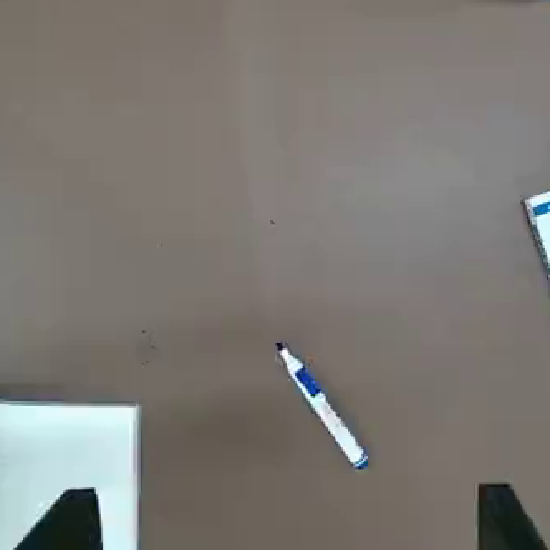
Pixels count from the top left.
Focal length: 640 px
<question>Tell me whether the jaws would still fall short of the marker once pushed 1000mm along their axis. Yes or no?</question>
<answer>no</answer>
